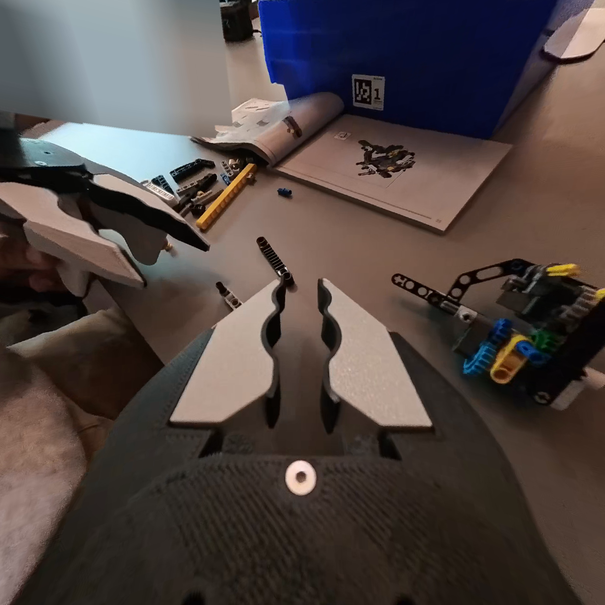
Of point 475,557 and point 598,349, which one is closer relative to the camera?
point 475,557

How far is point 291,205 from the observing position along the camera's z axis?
0.244 metres

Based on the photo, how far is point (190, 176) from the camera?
0.308 m

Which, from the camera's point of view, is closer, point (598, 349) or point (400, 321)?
point (598, 349)

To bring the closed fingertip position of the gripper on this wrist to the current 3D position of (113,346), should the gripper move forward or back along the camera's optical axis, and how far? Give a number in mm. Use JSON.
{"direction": "forward", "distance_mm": 113}

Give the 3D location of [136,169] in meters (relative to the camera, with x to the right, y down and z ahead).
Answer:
(-0.224, -0.179, 0.343)

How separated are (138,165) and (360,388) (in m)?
0.426

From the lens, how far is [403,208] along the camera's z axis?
0.689ft

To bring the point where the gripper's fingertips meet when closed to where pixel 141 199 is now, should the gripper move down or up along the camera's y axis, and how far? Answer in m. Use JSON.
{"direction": "up", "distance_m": 0.062}

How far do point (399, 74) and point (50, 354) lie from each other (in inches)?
17.34

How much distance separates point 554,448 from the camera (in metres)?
0.115

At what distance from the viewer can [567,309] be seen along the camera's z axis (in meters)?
0.107

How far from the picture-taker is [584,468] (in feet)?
0.361

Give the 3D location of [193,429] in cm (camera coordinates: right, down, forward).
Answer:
(-2.7, 3.2, 6.3)

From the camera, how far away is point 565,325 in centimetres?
11.2

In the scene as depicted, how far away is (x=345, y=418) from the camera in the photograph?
7.1cm

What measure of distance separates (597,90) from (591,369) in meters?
0.333

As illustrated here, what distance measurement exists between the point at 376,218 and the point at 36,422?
273mm

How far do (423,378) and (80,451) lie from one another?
0.205 meters

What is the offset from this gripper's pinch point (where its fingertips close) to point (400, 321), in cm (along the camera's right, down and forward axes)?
(6.2, 2.7, 0.9)

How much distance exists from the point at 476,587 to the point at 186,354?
0.270ft

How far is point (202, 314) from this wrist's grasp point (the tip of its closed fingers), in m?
0.089

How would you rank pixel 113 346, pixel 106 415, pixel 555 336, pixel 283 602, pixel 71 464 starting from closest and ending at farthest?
pixel 283 602, pixel 555 336, pixel 71 464, pixel 106 415, pixel 113 346

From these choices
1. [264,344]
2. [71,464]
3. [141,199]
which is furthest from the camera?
[141,199]

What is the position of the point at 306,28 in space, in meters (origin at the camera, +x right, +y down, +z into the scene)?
(0.004, -0.287, 0.266)

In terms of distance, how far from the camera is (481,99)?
218 mm

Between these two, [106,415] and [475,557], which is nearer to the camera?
[475,557]
